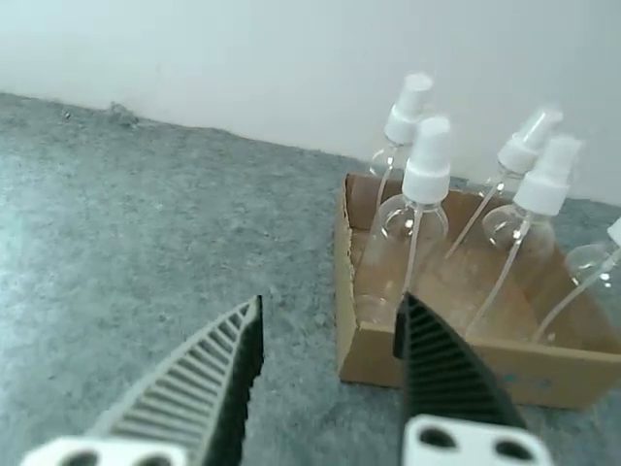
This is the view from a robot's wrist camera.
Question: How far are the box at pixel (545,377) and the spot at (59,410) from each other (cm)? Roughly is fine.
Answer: ~27 cm.

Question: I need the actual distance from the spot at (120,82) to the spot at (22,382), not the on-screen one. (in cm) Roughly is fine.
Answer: ~35 cm.

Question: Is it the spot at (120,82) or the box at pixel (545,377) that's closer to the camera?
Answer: The box at pixel (545,377).

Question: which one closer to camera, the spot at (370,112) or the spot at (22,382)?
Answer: The spot at (22,382).

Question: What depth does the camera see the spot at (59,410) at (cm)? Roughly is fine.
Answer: ~22 cm.

